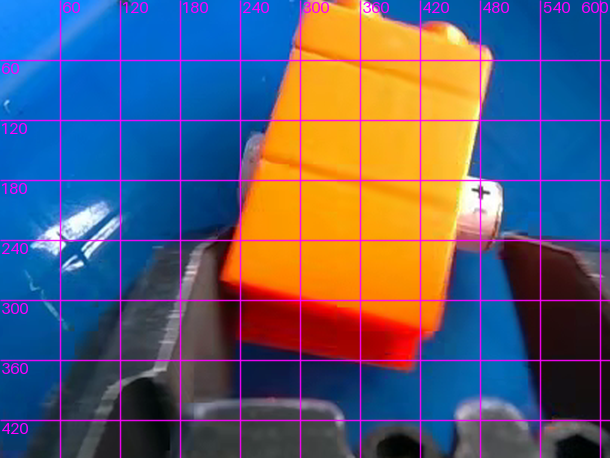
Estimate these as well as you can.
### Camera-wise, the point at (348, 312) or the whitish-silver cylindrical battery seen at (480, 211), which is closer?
The point at (348, 312).

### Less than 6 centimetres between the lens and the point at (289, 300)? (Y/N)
N.

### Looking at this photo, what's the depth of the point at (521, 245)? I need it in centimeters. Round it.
10 centimetres.

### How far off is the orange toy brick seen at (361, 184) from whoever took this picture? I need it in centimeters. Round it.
9 centimetres.

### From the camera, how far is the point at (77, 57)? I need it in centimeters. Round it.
12 centimetres.

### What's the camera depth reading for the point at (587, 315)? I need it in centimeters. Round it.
7 centimetres.

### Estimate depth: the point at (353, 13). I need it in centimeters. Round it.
10 centimetres.

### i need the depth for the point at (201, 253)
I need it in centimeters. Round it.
9 centimetres.

